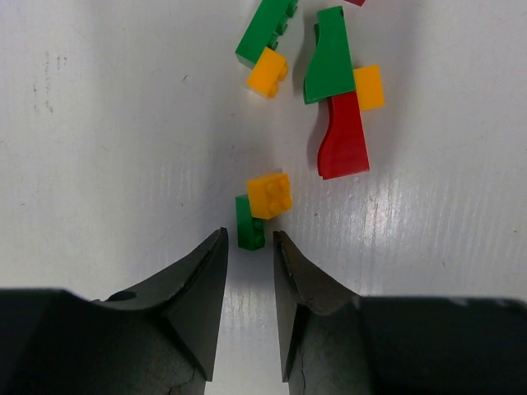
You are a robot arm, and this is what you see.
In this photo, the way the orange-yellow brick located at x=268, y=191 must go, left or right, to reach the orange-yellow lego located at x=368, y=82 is right.
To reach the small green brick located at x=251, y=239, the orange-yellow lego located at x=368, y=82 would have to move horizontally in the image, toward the left.
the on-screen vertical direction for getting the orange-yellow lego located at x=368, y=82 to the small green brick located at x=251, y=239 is down
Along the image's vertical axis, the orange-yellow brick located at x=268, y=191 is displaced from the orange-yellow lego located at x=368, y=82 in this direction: down.
